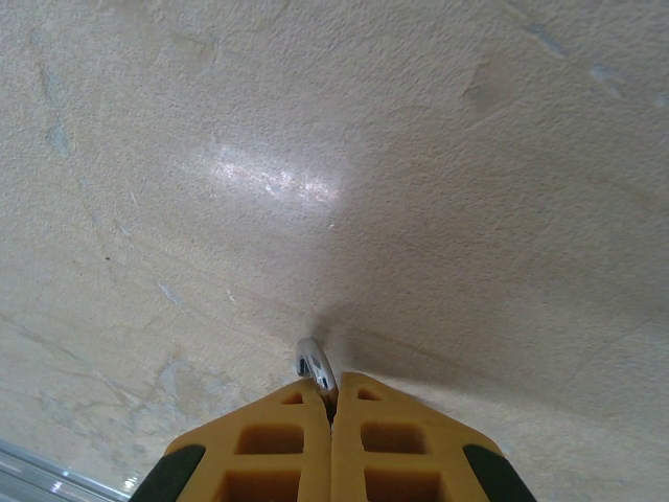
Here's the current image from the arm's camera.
Quick one: depth of point (161,322), in centimeters?
11.5
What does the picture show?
An orange-yellow gripper holds a small shiny metal piece above a beige, textured, slightly scuffed surface.
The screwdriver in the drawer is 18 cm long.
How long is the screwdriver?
18 cm
Depth of point (212,142) from the viewer, in centimeters?
8.0
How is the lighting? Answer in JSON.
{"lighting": "dim overall, with a bright glare spot on the surface"}
how much behind point (514,176) is point (579,464)
In centimeters, please.
2.9
Distance of the point at (314,366) from the lens, in centimeters?
9.1
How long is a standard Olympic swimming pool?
A standard Olympic swimming pool is 50 metres long.
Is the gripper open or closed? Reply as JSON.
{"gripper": "closed"}
